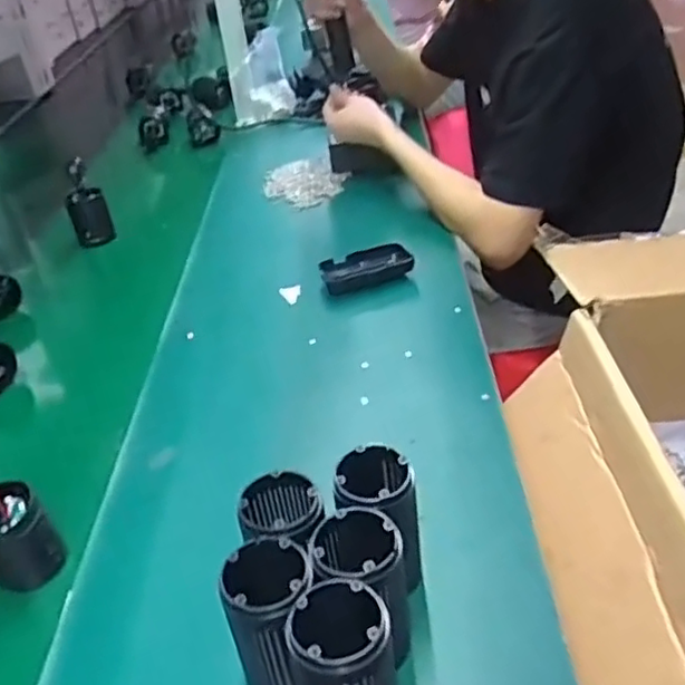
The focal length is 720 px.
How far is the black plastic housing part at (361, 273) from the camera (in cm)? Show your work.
Endpoints: (322, 280), (413, 256)
Physical size ≈ 11.1 cm
Apparent size = √((413 - 322)² + (280 - 256)²) = 94 px
Distance = focal length × physical size / apparent size = 720 × 11.1 / 94 = 85.0 cm
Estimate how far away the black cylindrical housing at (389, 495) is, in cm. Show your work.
Endpoints: (335, 472), (422, 572)
Physical size ≈ 9.0 cm
Apparent size = √((422 - 335)² + (572 - 472)²) = 133 px
Distance = focal length × physical size / apparent size = 720 × 9.0 / 133 = 48.7 cm
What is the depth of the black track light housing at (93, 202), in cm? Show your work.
Endpoints: (70, 161), (101, 245)
Physical size ≈ 12.7 cm
Apparent size = √((101 - 70)² + (245 - 161)²) = 90 px
Distance = focal length × physical size / apparent size = 720 × 12.7 / 90 = 101.6 cm
